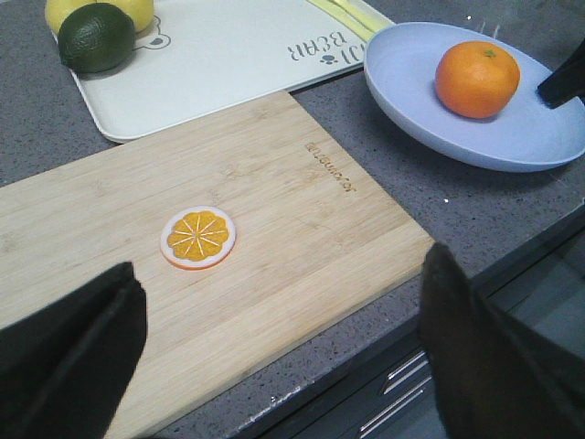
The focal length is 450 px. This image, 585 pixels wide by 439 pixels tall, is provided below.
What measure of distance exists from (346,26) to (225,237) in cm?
36.2

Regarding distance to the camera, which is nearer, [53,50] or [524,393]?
[524,393]

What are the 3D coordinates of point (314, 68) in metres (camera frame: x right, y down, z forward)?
(0.025, -0.151, 0.518)

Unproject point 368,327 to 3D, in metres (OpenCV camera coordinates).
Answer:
(0.053, 0.090, 0.316)

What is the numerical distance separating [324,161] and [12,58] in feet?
1.291

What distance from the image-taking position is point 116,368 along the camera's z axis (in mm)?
92

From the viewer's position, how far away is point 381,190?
38.1 centimetres

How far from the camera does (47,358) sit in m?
0.072

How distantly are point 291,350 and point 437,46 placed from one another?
1.267ft

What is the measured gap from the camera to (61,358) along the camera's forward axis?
76 mm

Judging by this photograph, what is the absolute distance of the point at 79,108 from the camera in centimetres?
46.6

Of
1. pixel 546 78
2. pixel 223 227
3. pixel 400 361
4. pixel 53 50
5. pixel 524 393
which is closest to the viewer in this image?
pixel 524 393

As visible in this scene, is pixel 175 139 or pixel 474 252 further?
pixel 175 139

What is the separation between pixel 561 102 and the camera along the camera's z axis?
455 mm

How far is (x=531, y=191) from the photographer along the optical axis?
0.403 m

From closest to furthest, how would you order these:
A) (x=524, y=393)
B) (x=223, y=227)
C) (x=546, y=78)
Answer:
(x=524, y=393)
(x=223, y=227)
(x=546, y=78)

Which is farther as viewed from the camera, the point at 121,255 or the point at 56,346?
the point at 121,255

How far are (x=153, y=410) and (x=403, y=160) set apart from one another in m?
0.294

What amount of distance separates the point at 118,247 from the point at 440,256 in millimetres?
287

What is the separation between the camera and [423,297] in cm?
11.0

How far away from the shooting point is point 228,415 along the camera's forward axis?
276 millimetres

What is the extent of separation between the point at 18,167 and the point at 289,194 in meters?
0.248

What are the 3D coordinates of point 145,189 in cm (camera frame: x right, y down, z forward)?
(-12.4, -0.8, 37.8)
